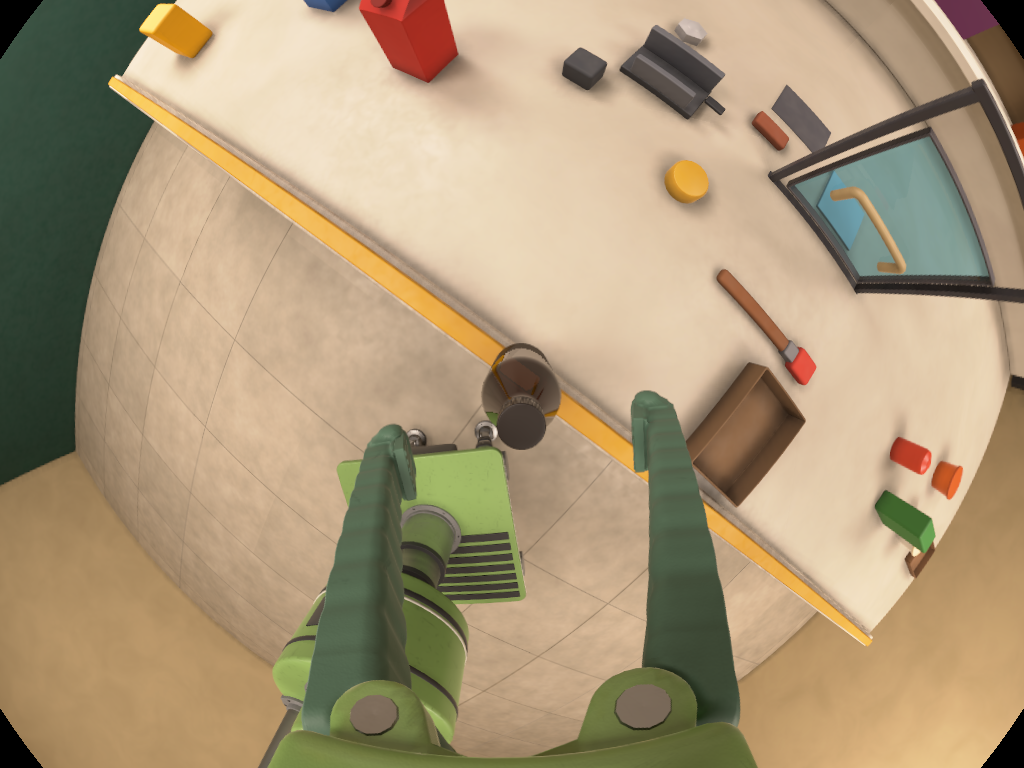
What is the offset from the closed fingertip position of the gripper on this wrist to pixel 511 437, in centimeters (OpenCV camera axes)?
(-0.6, 0.2, 1.6)

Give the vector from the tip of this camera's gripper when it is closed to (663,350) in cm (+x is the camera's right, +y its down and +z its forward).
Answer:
(22.8, -8.6, 29.9)

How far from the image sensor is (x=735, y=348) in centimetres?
52.5

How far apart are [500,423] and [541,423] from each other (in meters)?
0.028

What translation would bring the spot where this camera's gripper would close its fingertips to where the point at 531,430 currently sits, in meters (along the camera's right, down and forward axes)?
(0.008, -0.003, 0.015)

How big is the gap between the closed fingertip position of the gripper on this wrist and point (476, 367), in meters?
1.246

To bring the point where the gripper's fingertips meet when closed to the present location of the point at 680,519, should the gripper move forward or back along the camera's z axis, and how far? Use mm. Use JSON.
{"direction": "back", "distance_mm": 136}

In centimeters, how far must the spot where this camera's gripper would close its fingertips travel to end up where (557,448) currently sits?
132.8

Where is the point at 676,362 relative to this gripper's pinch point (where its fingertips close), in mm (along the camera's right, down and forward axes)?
(252, -68, 302)

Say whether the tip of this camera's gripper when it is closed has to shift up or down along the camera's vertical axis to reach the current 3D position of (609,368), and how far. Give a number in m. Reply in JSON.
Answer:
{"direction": "up", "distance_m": 0.058}

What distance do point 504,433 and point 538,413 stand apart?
0.027 meters

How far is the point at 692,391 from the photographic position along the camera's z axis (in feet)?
1.776

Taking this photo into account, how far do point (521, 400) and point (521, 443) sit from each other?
0.097 ft

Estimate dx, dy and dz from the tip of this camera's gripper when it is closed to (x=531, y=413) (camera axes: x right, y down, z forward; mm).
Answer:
(8, -15, 12)

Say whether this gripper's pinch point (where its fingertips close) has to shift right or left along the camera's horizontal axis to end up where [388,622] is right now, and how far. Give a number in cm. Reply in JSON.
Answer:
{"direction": "left", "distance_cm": 3.8}

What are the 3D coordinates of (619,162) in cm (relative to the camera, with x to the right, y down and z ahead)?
(16.5, -34.1, 47.4)

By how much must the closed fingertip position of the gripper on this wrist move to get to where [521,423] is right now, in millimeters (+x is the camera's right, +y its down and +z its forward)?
(1, -8, 14)

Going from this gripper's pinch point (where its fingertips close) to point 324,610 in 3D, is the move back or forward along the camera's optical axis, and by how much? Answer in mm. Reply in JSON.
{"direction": "back", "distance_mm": 157}

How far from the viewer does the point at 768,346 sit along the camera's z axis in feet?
1.713

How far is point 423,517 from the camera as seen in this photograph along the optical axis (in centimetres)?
98.1
